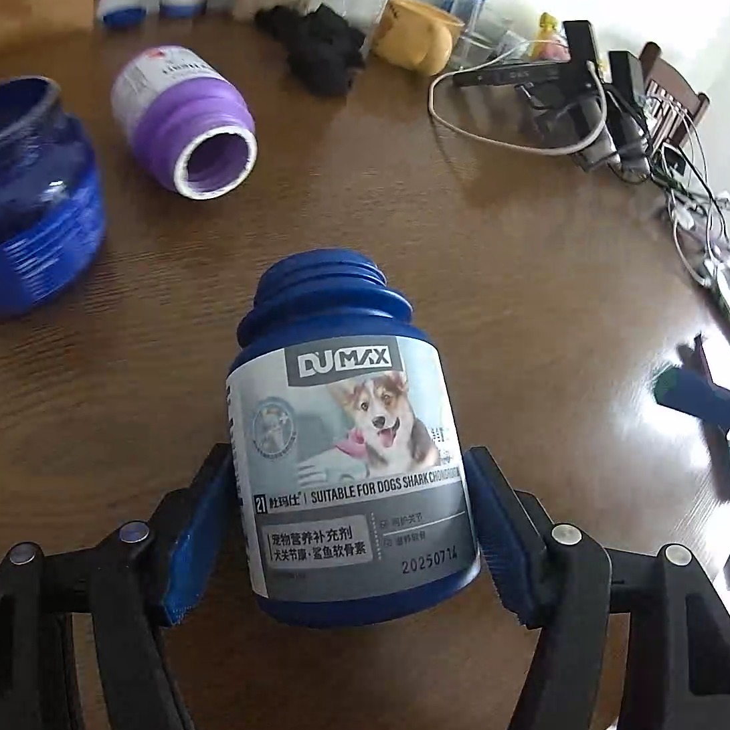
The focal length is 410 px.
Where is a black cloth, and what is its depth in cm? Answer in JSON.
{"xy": [319, 55], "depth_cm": 28.0}
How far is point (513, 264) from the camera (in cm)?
24.2
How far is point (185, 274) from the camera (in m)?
0.172
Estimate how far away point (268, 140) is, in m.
0.240
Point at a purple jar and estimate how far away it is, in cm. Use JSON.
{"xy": [185, 122], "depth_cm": 14.9}
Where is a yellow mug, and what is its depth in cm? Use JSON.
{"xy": [421, 33], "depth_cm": 34.3}
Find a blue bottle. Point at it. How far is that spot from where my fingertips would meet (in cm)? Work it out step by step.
Where the fingertips would meet: at (349, 455), depth ≈ 13.1 cm
Blue bottle: at (354, 469), depth ≈ 8.4 cm
Forward = object depth - fingertip depth = 8.4 - 13.1 = -4.7 cm
Right of the fingertips ≈ 0.1 cm
Down from the fingertips ≈ -0.9 cm
Total distance = √(forward² + right² + down²) = √((-4.7)² + 0.1² + (-0.9)²) = 4.8 cm
